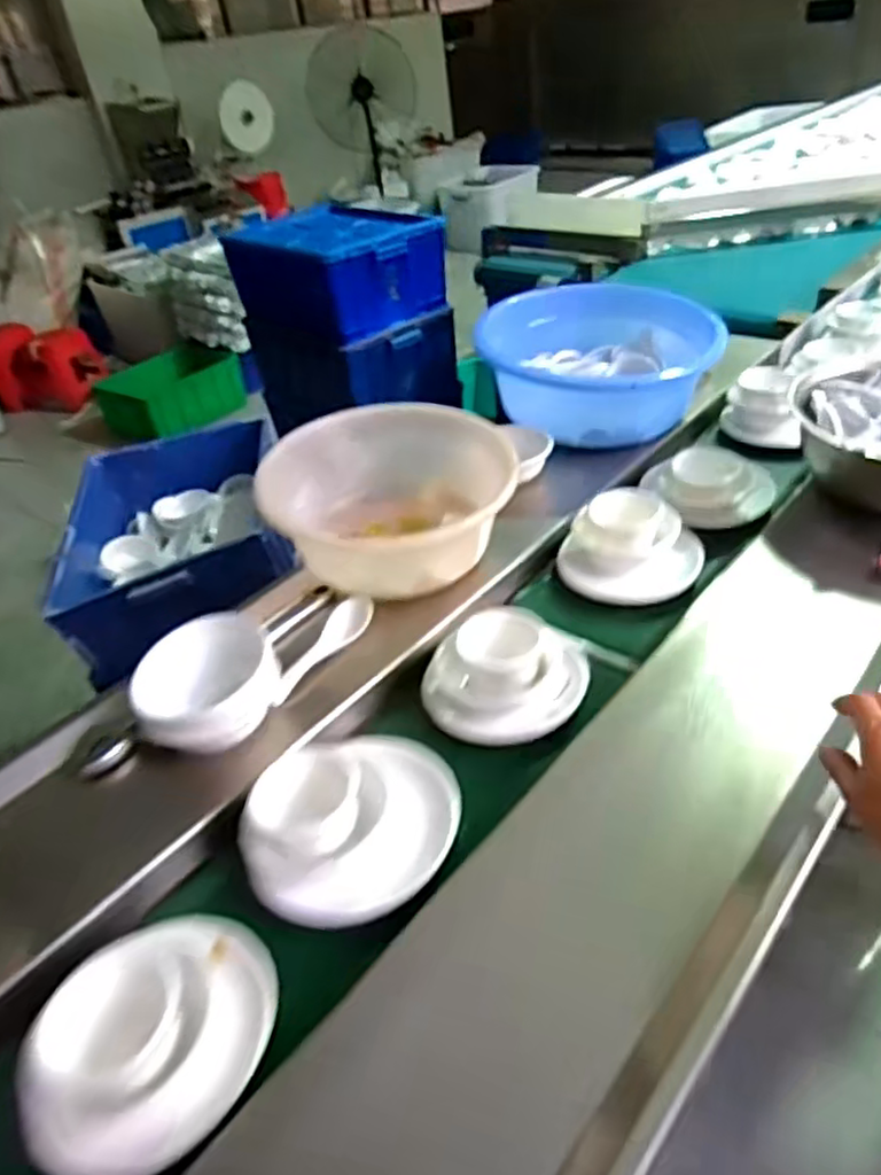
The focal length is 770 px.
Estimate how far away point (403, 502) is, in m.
0.809
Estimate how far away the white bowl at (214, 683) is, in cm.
67.7
